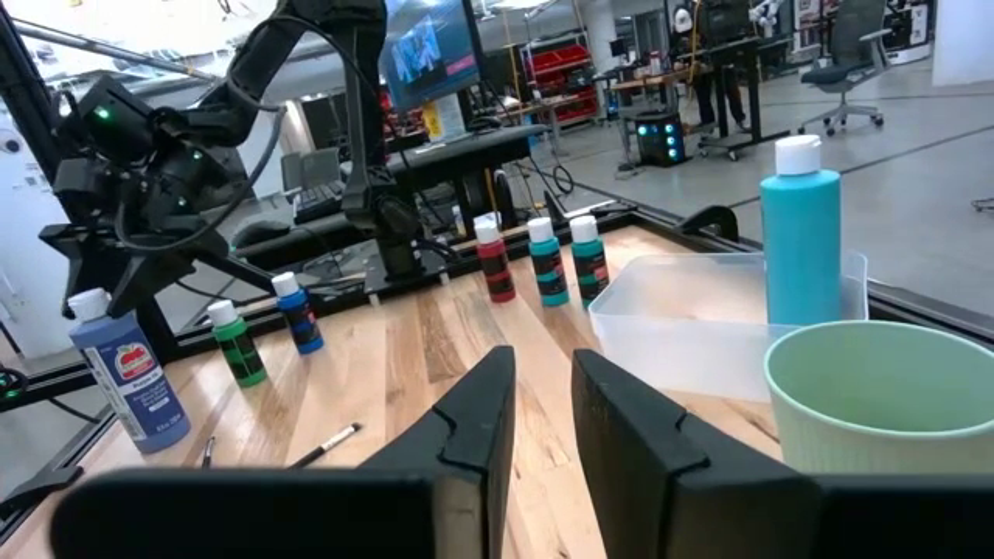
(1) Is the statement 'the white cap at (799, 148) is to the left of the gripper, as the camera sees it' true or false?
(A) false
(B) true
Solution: A
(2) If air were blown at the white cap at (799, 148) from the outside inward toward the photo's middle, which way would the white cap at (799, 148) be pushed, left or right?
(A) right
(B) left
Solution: B
